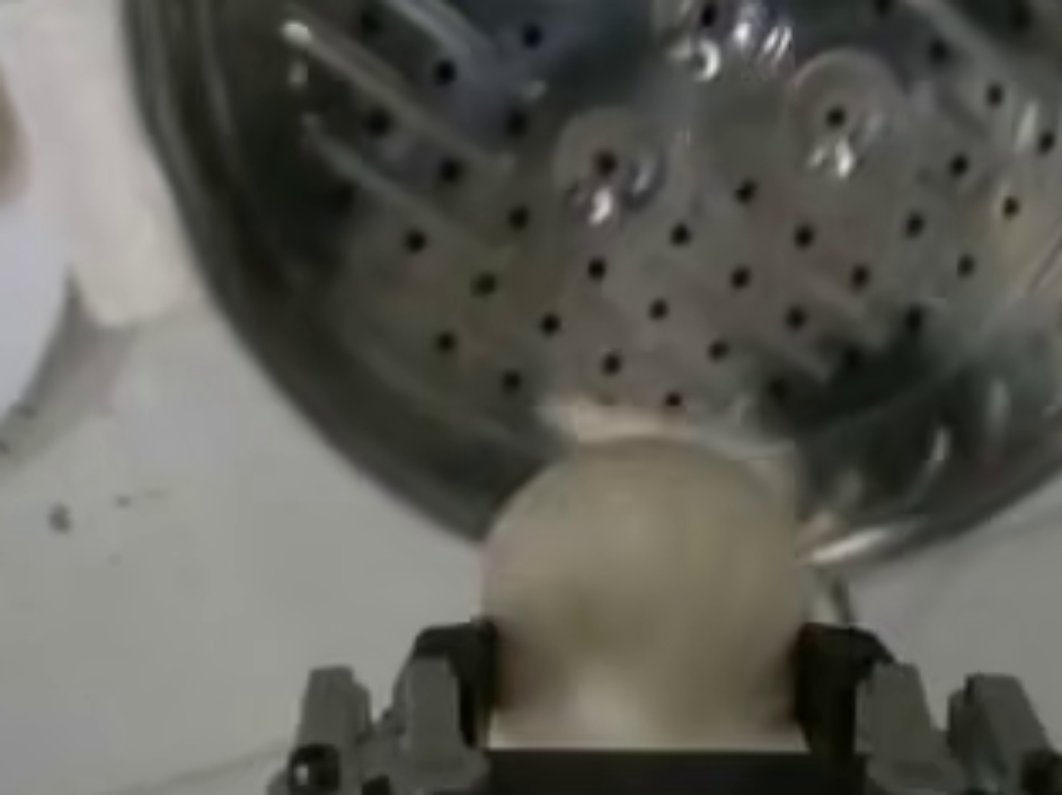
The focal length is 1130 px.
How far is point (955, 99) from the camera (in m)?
0.351
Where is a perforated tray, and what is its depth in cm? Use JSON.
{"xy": [715, 62], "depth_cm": 33.9}
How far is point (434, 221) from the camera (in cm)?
34.3
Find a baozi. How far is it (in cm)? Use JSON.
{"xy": [640, 583], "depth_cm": 21.7}
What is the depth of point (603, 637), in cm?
21.6
